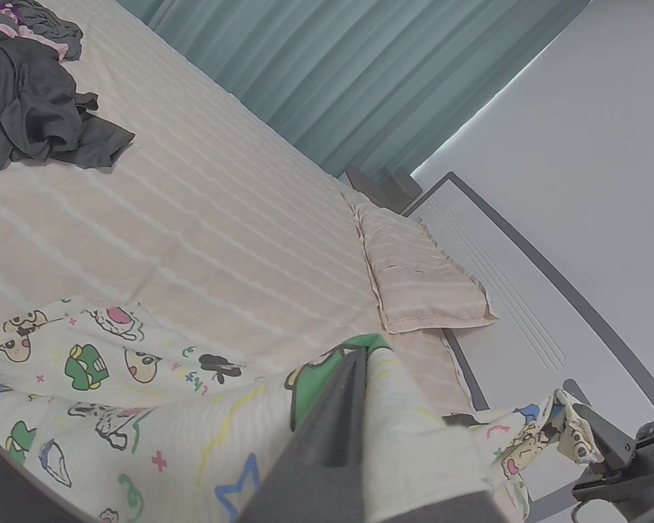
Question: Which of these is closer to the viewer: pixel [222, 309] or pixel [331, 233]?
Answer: pixel [222, 309]

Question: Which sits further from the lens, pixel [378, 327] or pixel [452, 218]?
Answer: pixel [452, 218]

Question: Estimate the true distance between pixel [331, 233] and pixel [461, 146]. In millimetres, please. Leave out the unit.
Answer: 1115

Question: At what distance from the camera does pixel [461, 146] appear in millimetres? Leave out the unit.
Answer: 1455

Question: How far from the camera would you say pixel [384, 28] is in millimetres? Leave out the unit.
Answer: 1135

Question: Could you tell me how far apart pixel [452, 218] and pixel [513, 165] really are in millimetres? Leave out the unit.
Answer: 391

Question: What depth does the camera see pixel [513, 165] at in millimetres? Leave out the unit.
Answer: 1074

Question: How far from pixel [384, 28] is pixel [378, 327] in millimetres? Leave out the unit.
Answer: 1447

